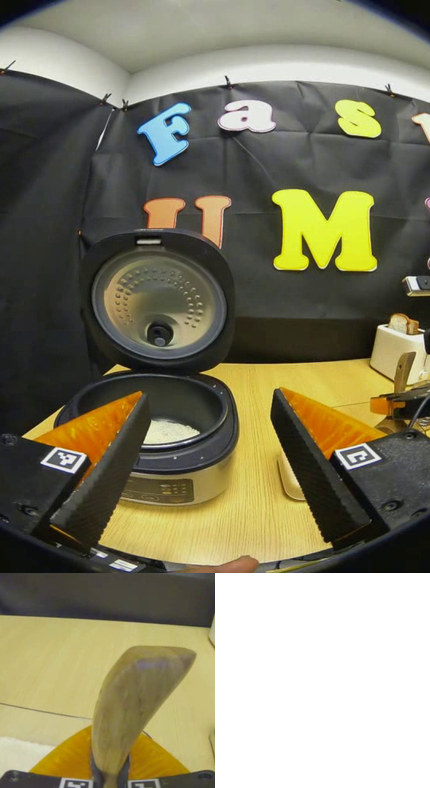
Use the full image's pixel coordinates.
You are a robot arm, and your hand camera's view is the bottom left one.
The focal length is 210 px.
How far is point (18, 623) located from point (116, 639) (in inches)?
13.58

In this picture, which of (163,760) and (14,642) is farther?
(14,642)

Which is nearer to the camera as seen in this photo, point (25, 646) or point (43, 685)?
point (43, 685)

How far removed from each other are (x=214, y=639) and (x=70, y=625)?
422 millimetres

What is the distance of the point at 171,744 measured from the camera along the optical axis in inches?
11.09

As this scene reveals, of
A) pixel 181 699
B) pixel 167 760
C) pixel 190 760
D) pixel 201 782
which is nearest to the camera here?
pixel 201 782

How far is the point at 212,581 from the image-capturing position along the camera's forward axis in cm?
45.2

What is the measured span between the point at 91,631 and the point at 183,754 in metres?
0.434

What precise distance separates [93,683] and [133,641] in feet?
0.648

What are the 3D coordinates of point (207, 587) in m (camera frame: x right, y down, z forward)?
(0.283, -0.286, 0.469)

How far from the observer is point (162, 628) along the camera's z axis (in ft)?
1.910

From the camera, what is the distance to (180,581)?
48.0 centimetres

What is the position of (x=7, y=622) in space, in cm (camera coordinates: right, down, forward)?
(-34.5, -22.0, 62.1)

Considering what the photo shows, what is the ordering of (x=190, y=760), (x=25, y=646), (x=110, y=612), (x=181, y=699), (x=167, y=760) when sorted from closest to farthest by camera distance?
(x=167, y=760)
(x=190, y=760)
(x=181, y=699)
(x=25, y=646)
(x=110, y=612)

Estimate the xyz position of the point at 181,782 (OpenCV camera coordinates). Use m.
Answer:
(0.032, 0.052, 0.076)

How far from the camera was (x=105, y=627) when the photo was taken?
22.85 inches

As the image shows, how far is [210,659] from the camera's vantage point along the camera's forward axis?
452 mm

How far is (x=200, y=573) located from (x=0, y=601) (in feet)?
2.356

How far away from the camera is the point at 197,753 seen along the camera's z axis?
10.42 inches

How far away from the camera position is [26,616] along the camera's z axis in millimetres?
653

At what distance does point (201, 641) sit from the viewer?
1.714 feet

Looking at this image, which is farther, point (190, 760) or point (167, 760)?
point (190, 760)

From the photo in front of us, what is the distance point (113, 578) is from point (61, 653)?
0.290 metres
